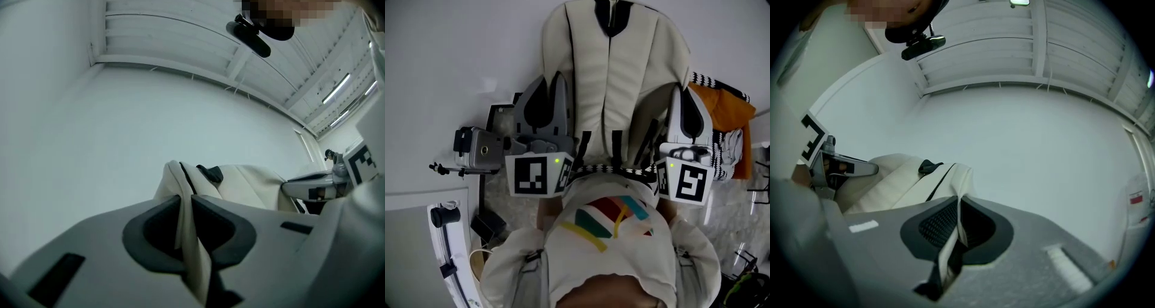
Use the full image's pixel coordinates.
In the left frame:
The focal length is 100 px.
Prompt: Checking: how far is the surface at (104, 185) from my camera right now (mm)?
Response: 435 mm

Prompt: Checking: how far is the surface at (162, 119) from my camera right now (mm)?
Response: 748 mm

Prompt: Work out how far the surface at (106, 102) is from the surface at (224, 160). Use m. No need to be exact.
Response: 1.05 m

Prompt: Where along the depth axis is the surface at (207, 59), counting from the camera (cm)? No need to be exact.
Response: 108 cm

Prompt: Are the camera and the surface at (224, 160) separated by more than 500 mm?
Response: yes

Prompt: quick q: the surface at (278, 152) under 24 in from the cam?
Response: no

